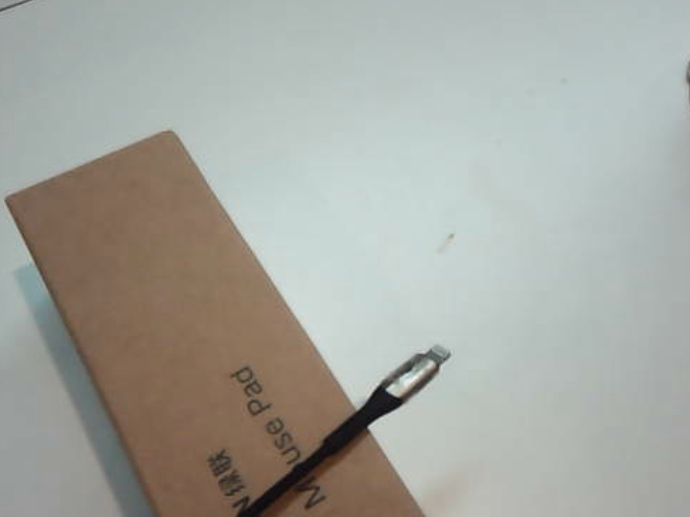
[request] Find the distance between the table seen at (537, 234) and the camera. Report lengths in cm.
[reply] Approximately 31.4 centimetres.
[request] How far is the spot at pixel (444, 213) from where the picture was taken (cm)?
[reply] I'd say 31.6 centimetres.
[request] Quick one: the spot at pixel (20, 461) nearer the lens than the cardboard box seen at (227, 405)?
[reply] nope
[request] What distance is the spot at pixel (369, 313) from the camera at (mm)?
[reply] 285 millimetres from the camera.
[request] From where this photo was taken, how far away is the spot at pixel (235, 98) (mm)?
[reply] 346 millimetres.
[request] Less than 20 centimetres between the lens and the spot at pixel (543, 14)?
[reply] nope
